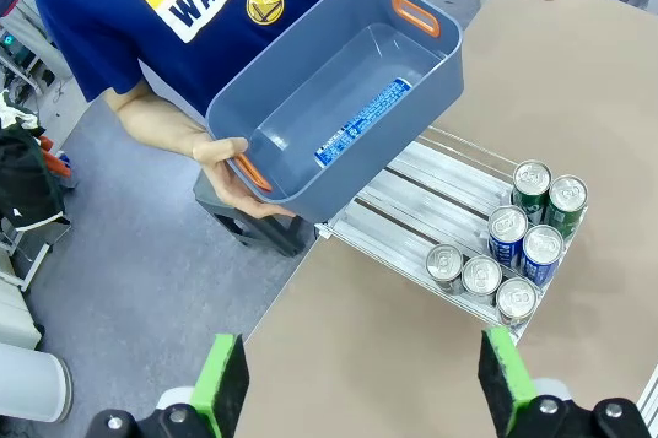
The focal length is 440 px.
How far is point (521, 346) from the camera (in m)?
0.608
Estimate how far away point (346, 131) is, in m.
0.533
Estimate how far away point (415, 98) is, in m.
0.456
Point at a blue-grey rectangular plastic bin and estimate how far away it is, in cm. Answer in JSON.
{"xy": [371, 34], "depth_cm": 59.5}
